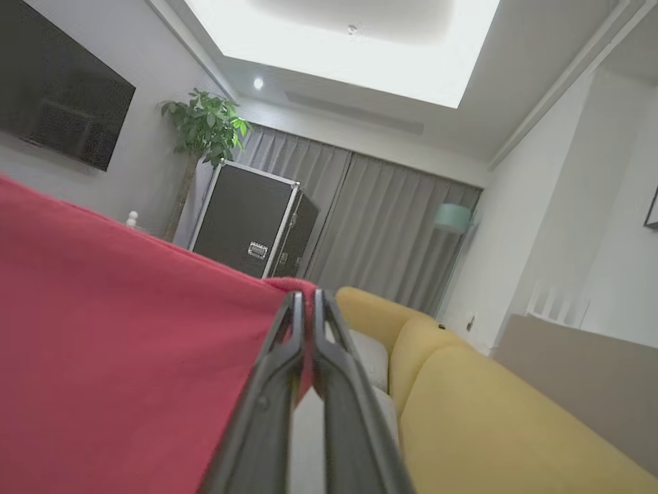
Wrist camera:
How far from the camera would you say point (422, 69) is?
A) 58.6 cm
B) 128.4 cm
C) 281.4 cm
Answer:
C
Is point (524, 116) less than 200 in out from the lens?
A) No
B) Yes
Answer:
B
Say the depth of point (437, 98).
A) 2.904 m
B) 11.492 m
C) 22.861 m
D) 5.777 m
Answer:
A
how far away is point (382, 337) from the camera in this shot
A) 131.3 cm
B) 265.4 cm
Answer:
B
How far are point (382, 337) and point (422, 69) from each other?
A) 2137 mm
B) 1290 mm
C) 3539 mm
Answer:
A
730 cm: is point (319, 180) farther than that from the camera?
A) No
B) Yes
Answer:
A
